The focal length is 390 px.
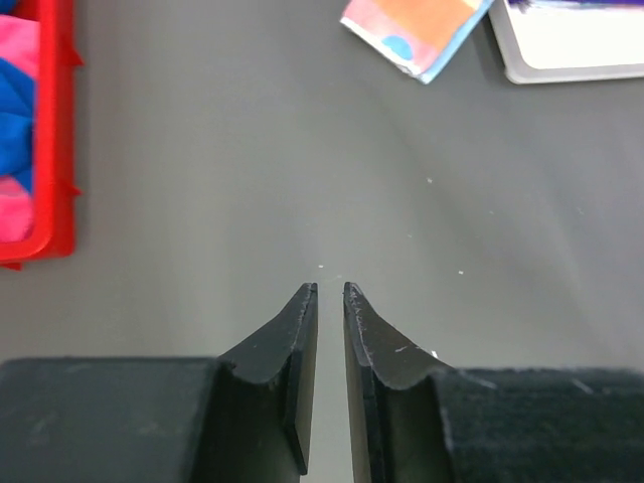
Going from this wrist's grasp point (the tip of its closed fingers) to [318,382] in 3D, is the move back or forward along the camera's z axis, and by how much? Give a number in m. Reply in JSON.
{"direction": "forward", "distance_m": 0.220}

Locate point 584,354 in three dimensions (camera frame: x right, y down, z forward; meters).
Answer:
(0.271, 0.118, 0.409)

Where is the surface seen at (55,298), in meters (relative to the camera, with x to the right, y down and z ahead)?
(-0.250, 0.052, 0.359)

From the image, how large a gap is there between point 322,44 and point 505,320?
37.1 centimetres

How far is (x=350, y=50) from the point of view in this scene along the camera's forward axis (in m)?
0.463

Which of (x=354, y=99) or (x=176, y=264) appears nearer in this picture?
(x=176, y=264)

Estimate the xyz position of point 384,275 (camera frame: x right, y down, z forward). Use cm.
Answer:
(5.9, 3.4, 40.2)

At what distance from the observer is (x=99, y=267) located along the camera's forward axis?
0.370 metres

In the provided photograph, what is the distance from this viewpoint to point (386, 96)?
0.454 metres

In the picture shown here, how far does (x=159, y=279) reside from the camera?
37.4 cm

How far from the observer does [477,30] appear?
19.40 inches

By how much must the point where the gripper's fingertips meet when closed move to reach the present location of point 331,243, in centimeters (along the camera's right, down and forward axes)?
(0.4, -1.8, 25.4)

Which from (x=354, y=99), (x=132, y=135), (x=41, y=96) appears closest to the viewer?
(x=41, y=96)

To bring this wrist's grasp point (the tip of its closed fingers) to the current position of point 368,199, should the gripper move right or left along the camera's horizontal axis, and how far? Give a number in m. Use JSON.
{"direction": "right", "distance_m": 0.043}

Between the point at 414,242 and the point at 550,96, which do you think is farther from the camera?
the point at 550,96

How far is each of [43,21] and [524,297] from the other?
0.531 meters

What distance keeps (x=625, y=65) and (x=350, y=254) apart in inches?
16.15

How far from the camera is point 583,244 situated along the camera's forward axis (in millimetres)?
439

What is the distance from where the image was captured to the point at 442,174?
1.437 ft

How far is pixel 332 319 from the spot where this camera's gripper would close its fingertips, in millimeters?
242

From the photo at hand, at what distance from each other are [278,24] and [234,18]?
50 mm

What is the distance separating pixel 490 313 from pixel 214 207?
0.996ft

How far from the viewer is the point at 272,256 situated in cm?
39.2

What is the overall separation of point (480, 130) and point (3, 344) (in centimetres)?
52.9

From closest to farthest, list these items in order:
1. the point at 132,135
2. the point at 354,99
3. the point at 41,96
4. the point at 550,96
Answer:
the point at 41,96, the point at 132,135, the point at 354,99, the point at 550,96

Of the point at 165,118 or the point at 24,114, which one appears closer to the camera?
the point at 24,114

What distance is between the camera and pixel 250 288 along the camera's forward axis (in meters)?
0.382
